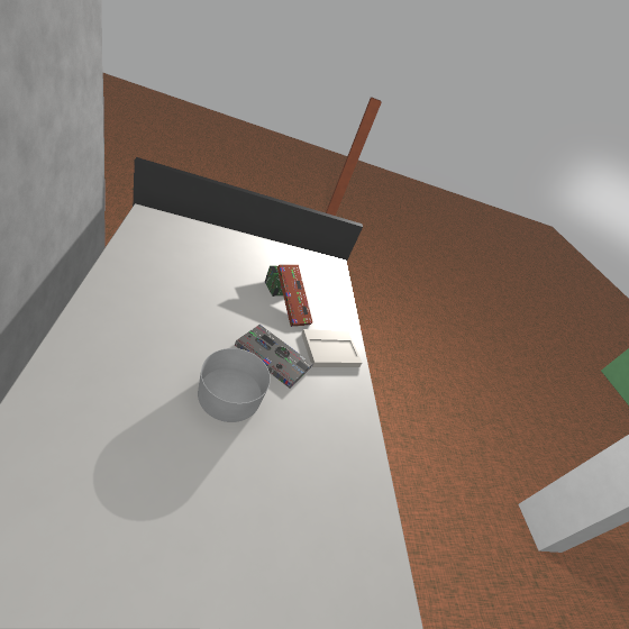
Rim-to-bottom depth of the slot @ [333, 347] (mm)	3
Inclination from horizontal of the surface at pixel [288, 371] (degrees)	2
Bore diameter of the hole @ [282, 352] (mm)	34
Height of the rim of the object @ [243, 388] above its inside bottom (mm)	56
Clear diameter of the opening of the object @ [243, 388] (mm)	124
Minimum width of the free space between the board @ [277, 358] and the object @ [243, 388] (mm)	41
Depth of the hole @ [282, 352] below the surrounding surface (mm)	11
